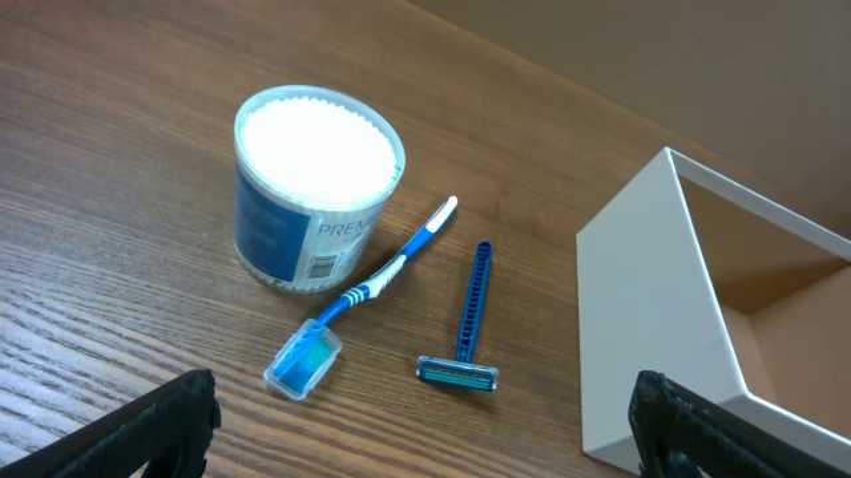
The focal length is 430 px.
the blue razor near <456, 372> offset from gripper (L/R) (inches; use signs: + is right)	+0.7
Euclidean distance to the container near <302, 233> from fingertips (inches)	4.9
TCP approach offset of the blue razor near <456, 372> (inches)	4.3
